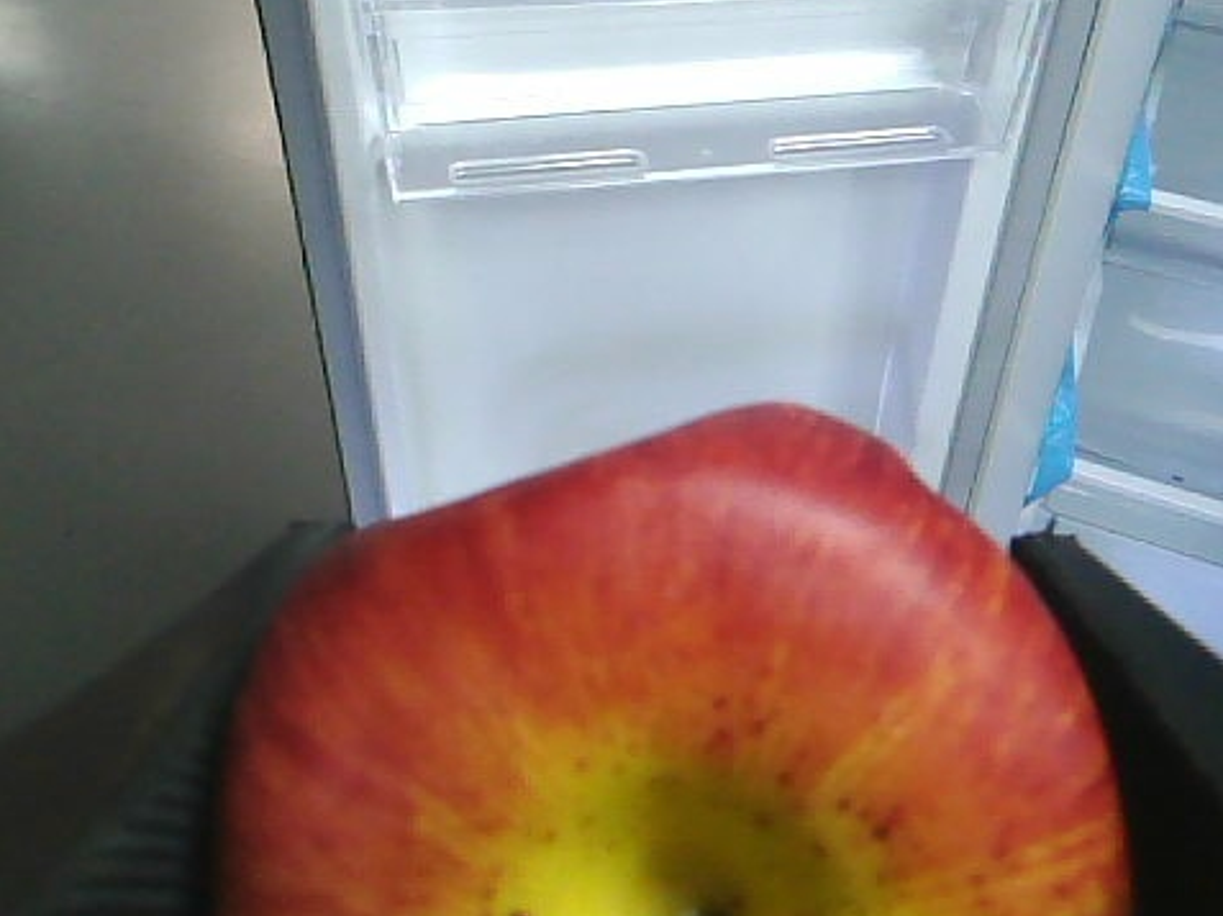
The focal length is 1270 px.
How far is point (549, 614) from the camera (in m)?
0.09
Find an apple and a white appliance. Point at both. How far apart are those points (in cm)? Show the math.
Apple: pixel (688, 691), depth ≈ 8.5 cm
White appliance: pixel (724, 62), depth ≈ 58.0 cm
Offset in the image plane ≈ 13.7 cm
Depth offset = 58.0 - 8.5 = 49.5 cm
Total distance = sqrt(offset in the image plane^2 + depth offset^2) = sqrt(13.7^2 + 49.5^2) = 51.4 cm
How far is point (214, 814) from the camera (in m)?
0.08
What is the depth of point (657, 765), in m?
0.09
